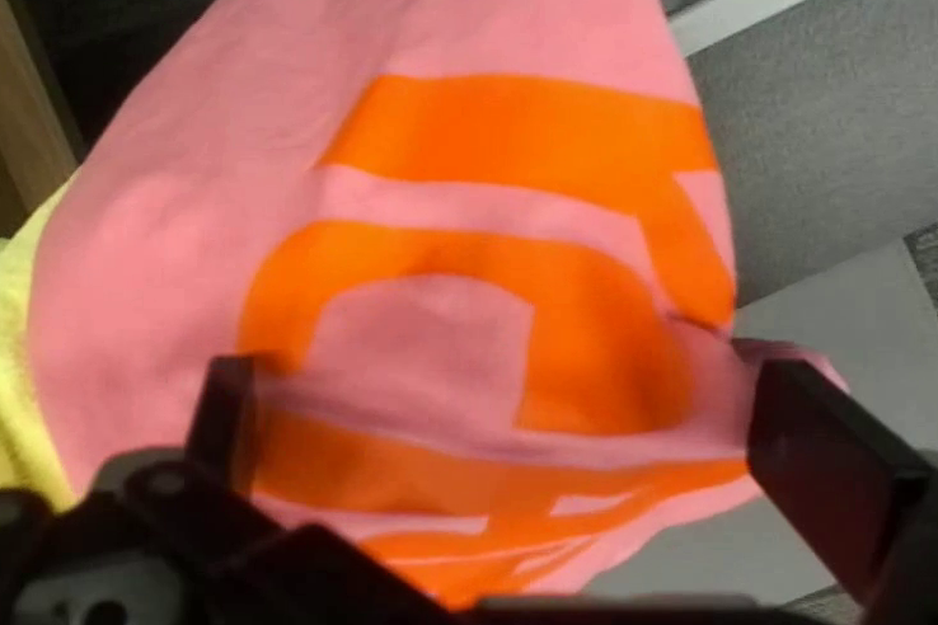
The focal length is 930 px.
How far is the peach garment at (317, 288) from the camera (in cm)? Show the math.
Actual span ≈ 12.8 cm
Opposite edges: (29, 338), (728, 218)
Span in pixels = √((728 − 29)² + (338 − 218)²) = 709 px
Depth = focal length × actual span / span in pixels = 930 × 12.8 / 709 = 16.8 cm
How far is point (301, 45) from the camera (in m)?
0.196
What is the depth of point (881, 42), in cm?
17.1
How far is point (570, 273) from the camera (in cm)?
14.8
